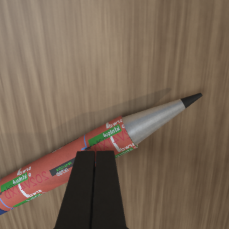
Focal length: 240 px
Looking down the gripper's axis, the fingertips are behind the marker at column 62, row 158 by 0.008 m.
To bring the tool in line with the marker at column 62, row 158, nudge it left.
